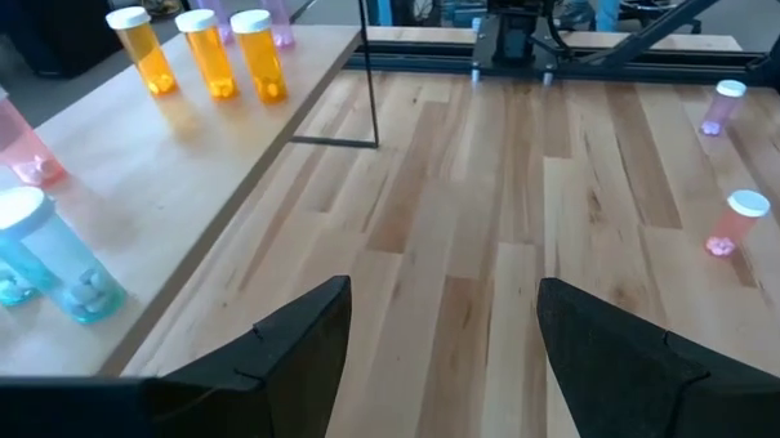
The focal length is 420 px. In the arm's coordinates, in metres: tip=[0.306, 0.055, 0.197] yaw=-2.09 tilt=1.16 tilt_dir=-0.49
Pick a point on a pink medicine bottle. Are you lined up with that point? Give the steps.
Pink medicine bottle: at (27, 156)
Going straight down, the gripper lands: below the picture
Error right in the picture ~ -0.252 m
Error up in the picture ~ 0.146 m
Picture right, in the arm's axes = (cos(yaw), sin(yaw)) = (cos(-2.09), sin(-2.09)) = (-0.496, -0.868)
Picture up, in the arm's axes = (-sin(yaw), cos(yaw)) = (0.868, -0.496)
Move = error right * picture right + error up * picture up = -0.252 * (-0.496, -0.868) + 0.146 * (0.868, -0.496) = (0.252, 0.146) m
Goal = tip + move = (0.306, 0.055) + (0.252, 0.146) = (0.558, 0.201) m
Length of the move = sqrt(0.252**2 + 0.146**2) = 0.291 m
Lined up (within 0.02 m)? 0.291 >= 0.02, so no
